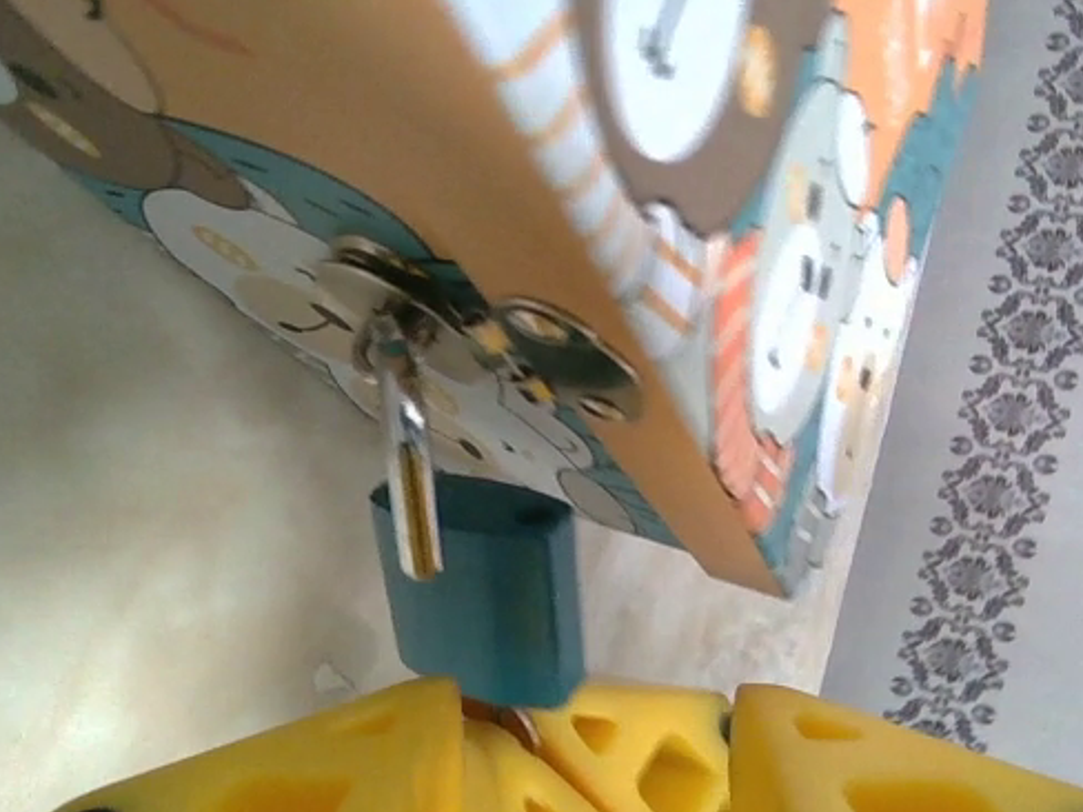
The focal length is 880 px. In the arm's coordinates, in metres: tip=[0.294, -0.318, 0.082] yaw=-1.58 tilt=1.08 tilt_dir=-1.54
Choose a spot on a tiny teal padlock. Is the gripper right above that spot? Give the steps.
Tiny teal padlock: at (476, 604)
Spot straight below the gripper: (482, 680)
Error right in the image ≈ 0.003 m
Error up in the image ≈ 0.008 m
Image right, in the arm's axes = (cos(yaw), sin(yaw)) = (cos(-1.58), sin(-1.58)) = (-0.009, -1.000)
Image up, in the arm's axes = (-sin(yaw), cos(yaw)) = (1.000, -0.009)
Move = error right * image right + error up * image up = 0.003 * (-0.009, -1.000) + 0.008 * (1.000, -0.009) = (0.008, -0.003) m
New position = tip + move = (0.294, -0.318) + (0.008, -0.003) = (0.302, -0.321) m
Length of the move = sqrt(0.008^2 + (-0.003)^2) = 0.009 m
Lined up (within 0.02 m)? 0.009 < 0.02, so yes
